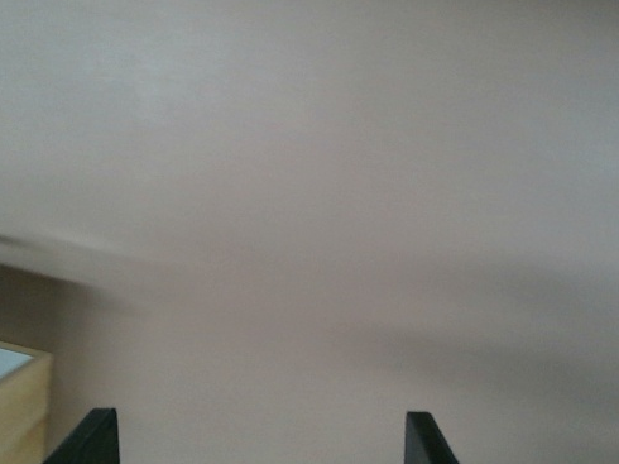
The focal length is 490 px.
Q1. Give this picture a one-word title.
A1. Blank

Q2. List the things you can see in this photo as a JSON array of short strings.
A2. ["plain greyish surface", "light wooden object", "two dark gripper fingers"]

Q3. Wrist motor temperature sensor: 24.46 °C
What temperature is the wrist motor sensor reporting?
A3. 24.46 °C

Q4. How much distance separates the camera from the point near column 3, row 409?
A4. roughly 462 mm

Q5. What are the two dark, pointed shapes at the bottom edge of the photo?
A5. They look like the fingers of the gripper.

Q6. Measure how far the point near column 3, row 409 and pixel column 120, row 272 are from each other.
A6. roughly 170 mm

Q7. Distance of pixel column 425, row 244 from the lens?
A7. roughly 471 mm

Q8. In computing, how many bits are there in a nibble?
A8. Four bits

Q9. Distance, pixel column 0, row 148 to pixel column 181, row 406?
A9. roughly 331 mm

